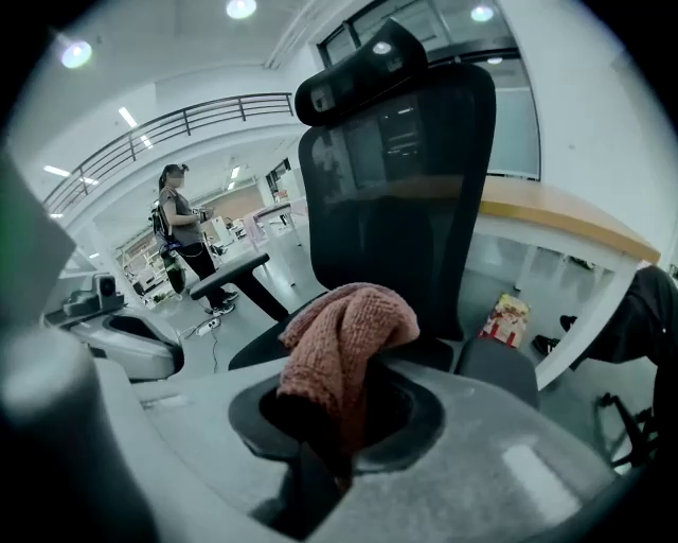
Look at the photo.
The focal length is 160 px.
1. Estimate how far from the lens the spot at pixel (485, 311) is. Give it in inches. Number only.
31.0
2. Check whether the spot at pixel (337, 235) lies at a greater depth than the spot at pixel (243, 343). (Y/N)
N
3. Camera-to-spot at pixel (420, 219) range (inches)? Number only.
10.2
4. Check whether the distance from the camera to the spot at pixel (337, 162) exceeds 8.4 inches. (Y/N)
Y
